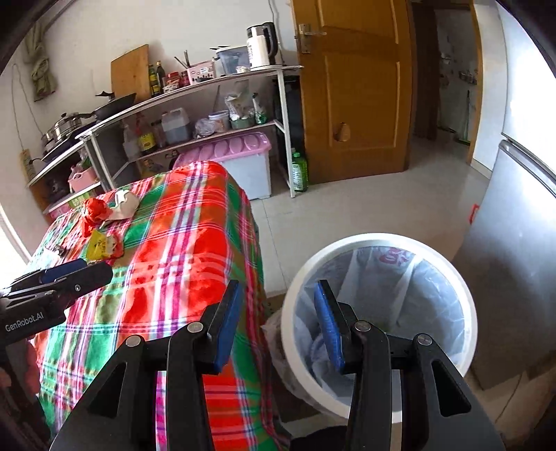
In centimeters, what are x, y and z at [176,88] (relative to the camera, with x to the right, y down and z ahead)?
(-56.0, -81.6, 89.9)

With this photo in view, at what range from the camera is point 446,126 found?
1.942 meters

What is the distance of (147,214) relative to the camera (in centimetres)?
31.7

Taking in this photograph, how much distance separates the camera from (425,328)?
253 millimetres

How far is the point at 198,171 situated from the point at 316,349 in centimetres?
39.6

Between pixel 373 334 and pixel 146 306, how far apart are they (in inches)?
8.29

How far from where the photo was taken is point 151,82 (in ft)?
2.910

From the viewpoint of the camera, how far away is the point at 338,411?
0.433 ft

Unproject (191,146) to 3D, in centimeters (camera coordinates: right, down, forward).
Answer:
(-53.3, -54.8, 119.1)

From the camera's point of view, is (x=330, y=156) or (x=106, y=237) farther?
(x=330, y=156)

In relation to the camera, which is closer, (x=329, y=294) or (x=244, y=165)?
(x=329, y=294)

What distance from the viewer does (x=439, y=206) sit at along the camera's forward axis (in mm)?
1049

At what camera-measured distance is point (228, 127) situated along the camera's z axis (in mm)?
1150

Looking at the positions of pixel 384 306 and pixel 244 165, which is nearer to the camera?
pixel 384 306

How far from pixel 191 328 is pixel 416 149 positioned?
7.737ft

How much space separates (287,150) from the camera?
3.382 feet

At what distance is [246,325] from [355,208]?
101.1 centimetres
